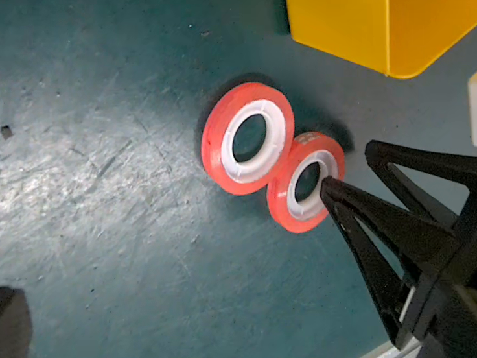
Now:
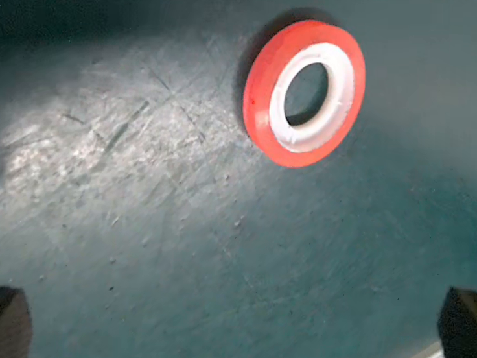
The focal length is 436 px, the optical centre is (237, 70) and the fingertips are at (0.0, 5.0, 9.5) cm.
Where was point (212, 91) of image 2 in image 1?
[179, 134]
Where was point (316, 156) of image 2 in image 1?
[256, 186]
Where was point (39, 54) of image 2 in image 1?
[57, 102]
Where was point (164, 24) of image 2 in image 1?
[147, 83]
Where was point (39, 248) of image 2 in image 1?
[41, 253]
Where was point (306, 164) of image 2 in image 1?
[249, 193]
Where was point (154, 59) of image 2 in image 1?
[138, 108]
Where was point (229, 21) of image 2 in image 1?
[194, 82]
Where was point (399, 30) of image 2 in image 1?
[321, 91]
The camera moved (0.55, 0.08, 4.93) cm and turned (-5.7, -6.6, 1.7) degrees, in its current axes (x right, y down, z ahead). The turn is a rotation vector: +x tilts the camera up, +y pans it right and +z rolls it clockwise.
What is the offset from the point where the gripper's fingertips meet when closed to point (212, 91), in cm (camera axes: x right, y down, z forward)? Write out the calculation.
Same point in image 1: (179, 134)
Lens distortion: small
Corrected for the turn = (179, 134) rotated by (5.7, 6.6, -1.7) degrees = (231, 91)
Parallax in x = 231 - 212 = 19 px
Pixels from centre = 231 - 237 = -6 px
Depth = (focal length * move right - pixels from centre * move ahead) / parallax = (436 * 0.55 - (-6) * 4.93) / 19 = (239.8 - (-29.58)) / 19 = 269.38 / 19 = 14.2 cm
Right of the camera = (x - centre x) * depth / focal length = (212 - 237) * 14.2 / 436 = -0.8 cm
Down from the camera = (y - centre y) * depth / focal length = (91 - 70) * 14.2 / 436 = 0.7 cm
From the fingertips = (right, down, depth) - fingertips = (-0.8, 0.7, 14.2) - (0.0, 5.0, 9.5) = (-0.8, -4.3, 4.7) cm
Between the fingers? no
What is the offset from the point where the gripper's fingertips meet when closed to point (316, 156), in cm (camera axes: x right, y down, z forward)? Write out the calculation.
Same point in image 1: (256, 186)
Lens distortion: small, but non-square pixels can throw off triangulation
Depth ~ 16.4 cm
Right of the camera = (x - centre x) * depth / focal length = (316 - 237) * 16.4 / 436 = 3.0 cm
Down from the camera = (y - centre y) * depth / focal length = (156 - 70) * 16.4 / 436 = 3.2 cm
From the fingertips = (right, down, depth) - fingertips = (3.0, 3.2, 16.4) - (0.0, 5.0, 9.5) = (3.0, -1.8, 6.9) cm
Between the fingers? no
